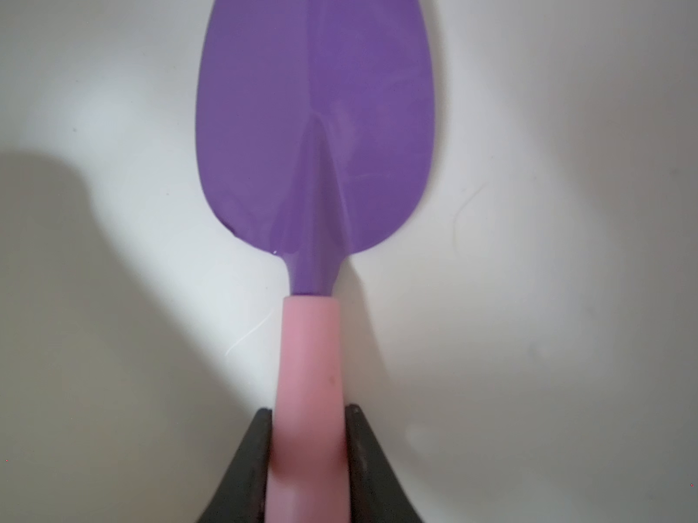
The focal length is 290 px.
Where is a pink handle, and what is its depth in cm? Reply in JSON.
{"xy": [308, 487], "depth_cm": 7.3}
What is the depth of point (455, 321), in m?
0.090
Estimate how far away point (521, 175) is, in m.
0.085
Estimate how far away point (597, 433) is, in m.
0.082
